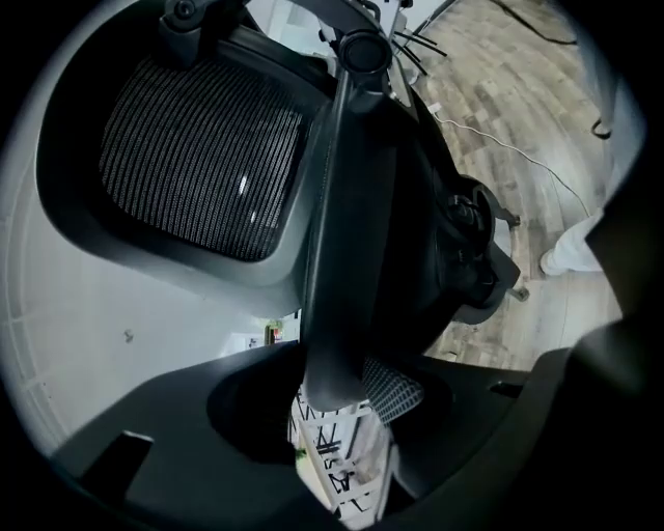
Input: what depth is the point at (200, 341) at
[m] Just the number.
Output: 2.65
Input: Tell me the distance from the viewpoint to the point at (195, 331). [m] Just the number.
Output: 2.64
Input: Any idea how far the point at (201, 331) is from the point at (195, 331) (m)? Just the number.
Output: 0.22
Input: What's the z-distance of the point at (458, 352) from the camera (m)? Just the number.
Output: 0.69
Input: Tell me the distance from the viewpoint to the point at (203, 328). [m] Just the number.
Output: 2.97
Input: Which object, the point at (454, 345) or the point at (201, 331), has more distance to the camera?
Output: point at (201, 331)
